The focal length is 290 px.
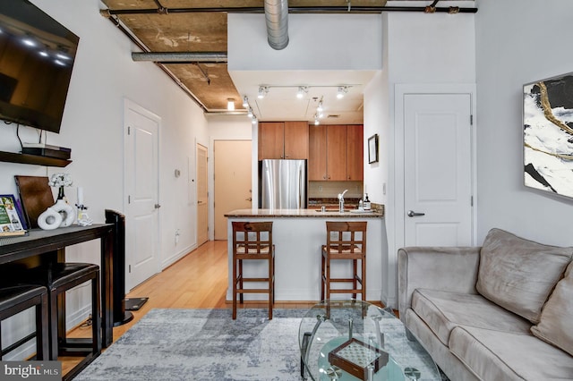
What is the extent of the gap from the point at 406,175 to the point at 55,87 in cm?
310

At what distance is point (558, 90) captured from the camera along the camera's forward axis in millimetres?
1923

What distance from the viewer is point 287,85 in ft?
11.7

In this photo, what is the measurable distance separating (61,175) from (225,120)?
4791 millimetres

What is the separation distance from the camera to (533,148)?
6.99 ft

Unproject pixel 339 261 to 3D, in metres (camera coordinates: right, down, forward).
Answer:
(0.58, 0.78, 3.16)

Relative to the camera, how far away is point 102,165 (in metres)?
2.93

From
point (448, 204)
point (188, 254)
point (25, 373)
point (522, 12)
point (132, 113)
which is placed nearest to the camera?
point (25, 373)

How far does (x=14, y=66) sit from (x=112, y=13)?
4.81 ft

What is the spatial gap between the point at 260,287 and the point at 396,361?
6.44 feet

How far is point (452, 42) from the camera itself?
2.93 m

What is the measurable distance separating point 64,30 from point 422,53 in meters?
3.16

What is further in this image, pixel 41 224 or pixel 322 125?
pixel 322 125

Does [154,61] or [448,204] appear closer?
[448,204]

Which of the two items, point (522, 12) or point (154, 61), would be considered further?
point (154, 61)

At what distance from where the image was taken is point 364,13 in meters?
3.07

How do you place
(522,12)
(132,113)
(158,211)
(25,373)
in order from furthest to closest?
(158,211), (132,113), (522,12), (25,373)

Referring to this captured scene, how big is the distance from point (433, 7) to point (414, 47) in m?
0.38

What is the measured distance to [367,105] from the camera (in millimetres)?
3738

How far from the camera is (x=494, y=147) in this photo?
2604 mm

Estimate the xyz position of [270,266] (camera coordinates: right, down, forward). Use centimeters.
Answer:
(-15, 72, 277)

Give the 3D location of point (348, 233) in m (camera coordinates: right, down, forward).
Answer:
(0.68, 0.47, 3.16)

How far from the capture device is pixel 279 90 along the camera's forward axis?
148 inches
